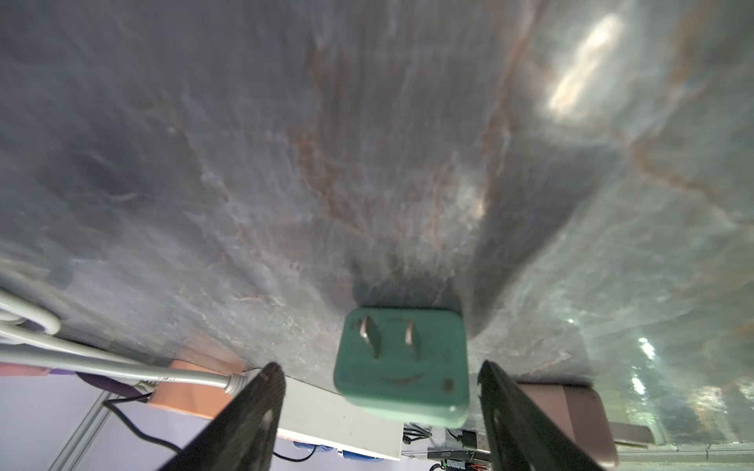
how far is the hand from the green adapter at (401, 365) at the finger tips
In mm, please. 20 mm
